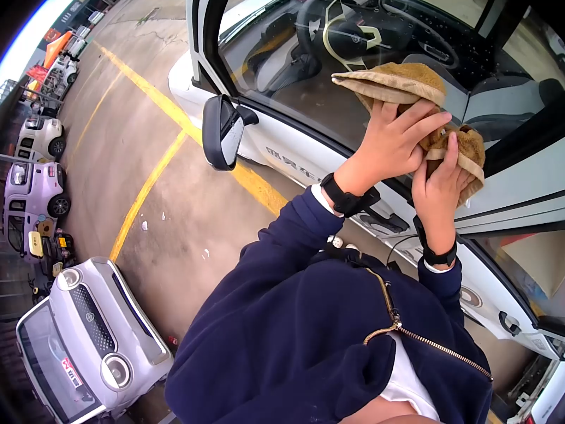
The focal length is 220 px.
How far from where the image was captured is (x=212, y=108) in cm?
45.0

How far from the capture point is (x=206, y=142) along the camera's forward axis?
1.495 ft

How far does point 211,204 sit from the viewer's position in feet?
5.244

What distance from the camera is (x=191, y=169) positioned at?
65.45 inches

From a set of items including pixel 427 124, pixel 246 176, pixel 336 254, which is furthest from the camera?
pixel 246 176

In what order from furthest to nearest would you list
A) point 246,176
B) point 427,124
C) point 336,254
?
point 246,176 > point 336,254 > point 427,124

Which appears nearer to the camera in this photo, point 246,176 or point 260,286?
point 260,286

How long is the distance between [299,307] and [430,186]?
9.13 inches

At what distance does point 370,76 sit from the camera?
0.198 meters

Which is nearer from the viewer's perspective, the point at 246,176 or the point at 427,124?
the point at 427,124

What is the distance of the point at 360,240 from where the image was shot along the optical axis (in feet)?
3.955

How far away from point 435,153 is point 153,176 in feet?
6.993

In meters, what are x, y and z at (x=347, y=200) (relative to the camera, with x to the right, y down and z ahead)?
(0.093, -0.017, 0.302)

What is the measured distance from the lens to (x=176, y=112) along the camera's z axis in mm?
1839

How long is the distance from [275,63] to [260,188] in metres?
0.939

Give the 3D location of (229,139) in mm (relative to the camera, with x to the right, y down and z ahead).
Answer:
(-138, -188, 531)

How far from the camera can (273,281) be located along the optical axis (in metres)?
0.238

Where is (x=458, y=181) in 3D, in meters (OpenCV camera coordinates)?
(0.242, -0.047, 0.225)

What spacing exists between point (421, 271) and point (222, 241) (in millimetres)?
1404

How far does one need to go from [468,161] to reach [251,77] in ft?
2.415

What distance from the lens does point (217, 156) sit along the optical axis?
46.2cm

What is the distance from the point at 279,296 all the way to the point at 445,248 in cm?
26.3
